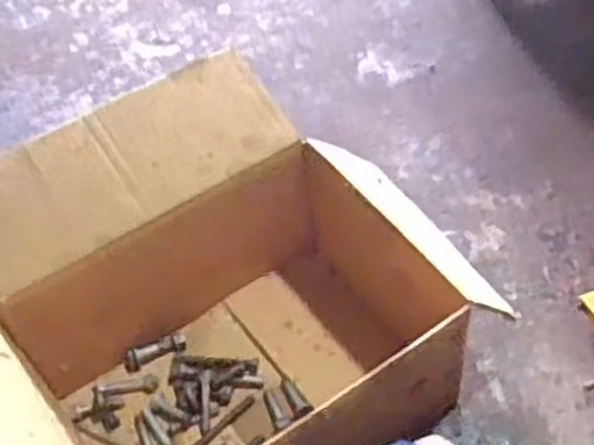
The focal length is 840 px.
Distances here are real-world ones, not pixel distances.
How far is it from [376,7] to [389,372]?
2.888 feet

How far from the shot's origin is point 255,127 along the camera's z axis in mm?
1027

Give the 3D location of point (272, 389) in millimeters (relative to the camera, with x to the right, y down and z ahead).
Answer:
(-29, 208, 1032)

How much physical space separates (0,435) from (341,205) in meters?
0.465

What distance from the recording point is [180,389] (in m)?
1.039

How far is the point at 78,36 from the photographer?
5.133 ft

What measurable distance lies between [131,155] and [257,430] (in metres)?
0.352

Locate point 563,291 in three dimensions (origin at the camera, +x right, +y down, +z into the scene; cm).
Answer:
(35.8, 9.2, 109.7)

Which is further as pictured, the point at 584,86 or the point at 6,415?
the point at 584,86

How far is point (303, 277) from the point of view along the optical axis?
1138 mm

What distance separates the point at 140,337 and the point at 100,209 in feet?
0.654

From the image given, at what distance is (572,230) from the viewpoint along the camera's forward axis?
115.7 cm

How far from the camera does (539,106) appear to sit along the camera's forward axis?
133.0cm

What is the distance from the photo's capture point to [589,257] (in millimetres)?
1129

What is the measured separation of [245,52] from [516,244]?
0.588 metres

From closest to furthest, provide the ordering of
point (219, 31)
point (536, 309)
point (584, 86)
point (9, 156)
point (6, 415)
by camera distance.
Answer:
point (6, 415) → point (9, 156) → point (536, 309) → point (584, 86) → point (219, 31)

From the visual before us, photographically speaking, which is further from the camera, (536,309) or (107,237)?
(536,309)

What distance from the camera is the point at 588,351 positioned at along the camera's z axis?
3.364ft

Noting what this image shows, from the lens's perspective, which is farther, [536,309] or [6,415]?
[536,309]

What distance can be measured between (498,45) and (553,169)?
291 mm

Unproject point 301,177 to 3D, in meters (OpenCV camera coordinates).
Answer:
(0.008, -0.055, 1.068)

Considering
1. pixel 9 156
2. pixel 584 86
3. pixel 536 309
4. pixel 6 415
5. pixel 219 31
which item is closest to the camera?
pixel 6 415

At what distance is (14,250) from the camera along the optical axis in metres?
0.936
